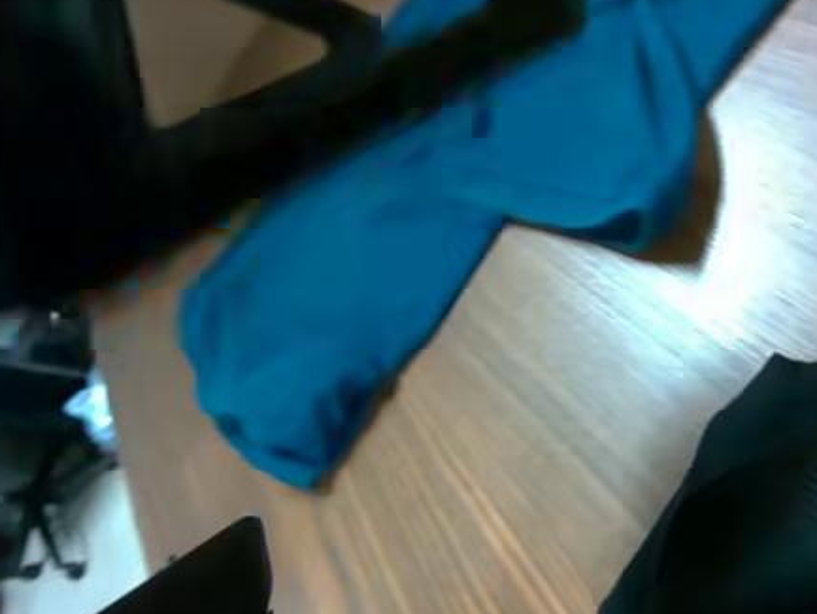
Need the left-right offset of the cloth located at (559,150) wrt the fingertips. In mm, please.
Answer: Right by 33 millimeters.
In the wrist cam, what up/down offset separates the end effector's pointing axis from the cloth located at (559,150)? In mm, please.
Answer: Up by 20 millimeters.
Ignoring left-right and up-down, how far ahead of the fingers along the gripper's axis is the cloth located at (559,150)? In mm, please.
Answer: 269 millimeters.
